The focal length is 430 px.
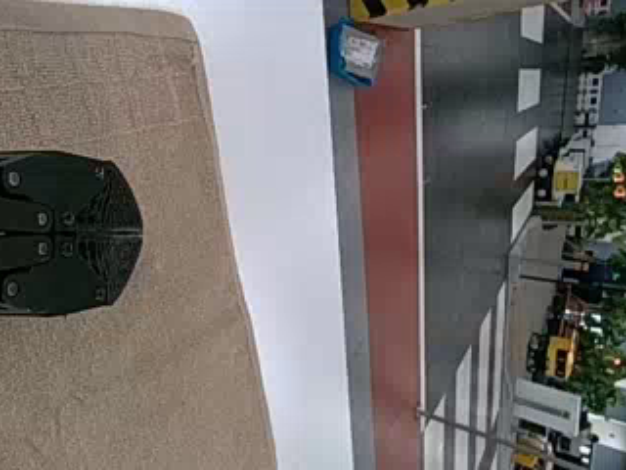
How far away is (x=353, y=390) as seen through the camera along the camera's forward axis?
242.2 cm

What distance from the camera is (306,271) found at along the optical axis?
446 millimetres

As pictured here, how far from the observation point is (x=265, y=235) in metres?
0.388

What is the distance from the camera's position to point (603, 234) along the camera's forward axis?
7.799 metres

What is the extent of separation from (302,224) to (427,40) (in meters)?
2.875

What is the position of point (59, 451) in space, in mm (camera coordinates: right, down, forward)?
(-153, 131, 244)

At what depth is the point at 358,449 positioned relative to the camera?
8.427 feet

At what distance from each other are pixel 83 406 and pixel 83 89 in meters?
0.194

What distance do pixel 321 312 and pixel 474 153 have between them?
13.636ft

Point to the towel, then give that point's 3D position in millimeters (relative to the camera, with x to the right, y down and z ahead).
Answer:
(94, 390), at (-139, 100, 260)

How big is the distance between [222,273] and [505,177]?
19.551 feet

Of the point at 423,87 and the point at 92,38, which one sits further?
the point at 423,87

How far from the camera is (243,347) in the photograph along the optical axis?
375mm

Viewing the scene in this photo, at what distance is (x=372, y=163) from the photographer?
2362 millimetres

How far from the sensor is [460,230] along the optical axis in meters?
4.044

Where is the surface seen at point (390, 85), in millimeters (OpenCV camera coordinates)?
(439, -861, 2461)

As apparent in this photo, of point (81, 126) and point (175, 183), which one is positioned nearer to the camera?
point (81, 126)

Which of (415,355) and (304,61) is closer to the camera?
(304,61)
